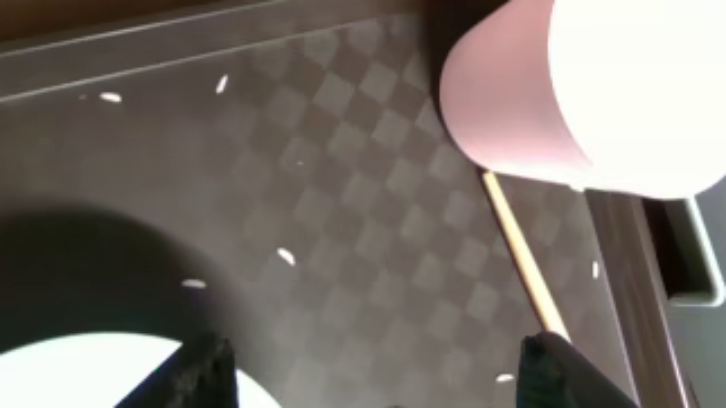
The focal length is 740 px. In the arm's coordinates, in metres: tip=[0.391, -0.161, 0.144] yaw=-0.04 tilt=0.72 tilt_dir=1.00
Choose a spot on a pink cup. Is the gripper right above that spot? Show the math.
Pink cup: pixel (598, 80)
Spot straight below the gripper: (186, 280)
Gap right in the picture ~ 0.093 m
Gap up in the picture ~ 0.058 m
Picture right, in the arm's axes = (cos(yaw), sin(yaw)) = (cos(-0.04), sin(-0.04)) = (0.999, -0.040)
Picture up, in the arm's axes = (-sin(yaw), cos(yaw)) = (0.040, 0.999)
Move = gap right * picture right + gap up * picture up = 0.093 * (0.999, -0.040) + 0.058 * (0.040, 0.999) = (0.095, 0.054) m
Goal = tip + move = (0.391, -0.161) + (0.095, 0.054) = (0.486, -0.107) m
Distance to move = sqrt(0.095**2 + 0.054**2) = 0.109 m
Lined up (within 0.02 m)? 0.109 >= 0.02, so no
